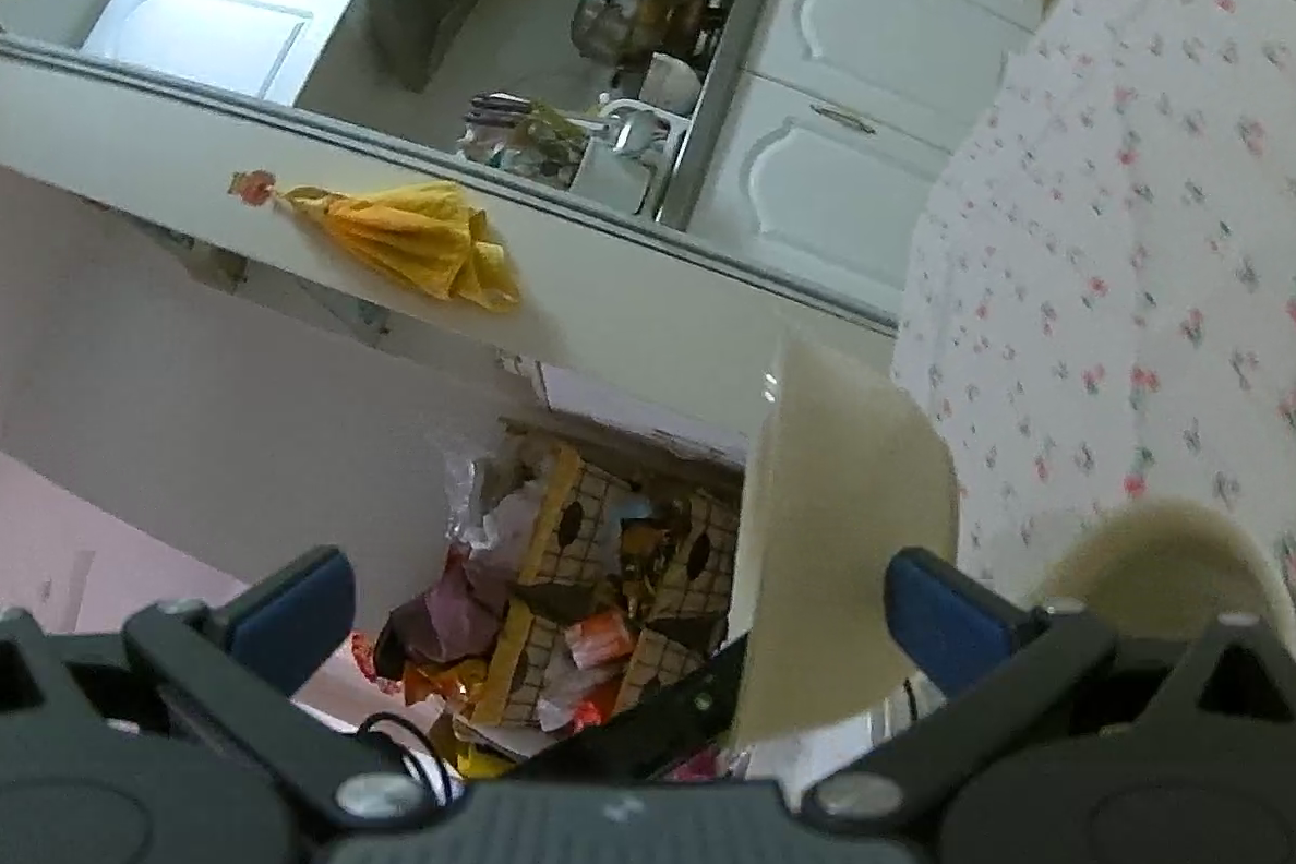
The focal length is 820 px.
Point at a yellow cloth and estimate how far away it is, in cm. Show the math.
Pixel: (422, 235)
Endpoints: (384, 272), (431, 182)
Size in the image = sqrt((431 - 384)^2 + (272 - 182)^2) = 102 px
Physical size: about 13.0 cm
Distance from the camera = focal length * physical size / size in the image = 820 * 13.0 / 102 = 104.5 cm
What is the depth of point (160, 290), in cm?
167.2
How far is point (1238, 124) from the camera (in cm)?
21.1
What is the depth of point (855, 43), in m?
1.392
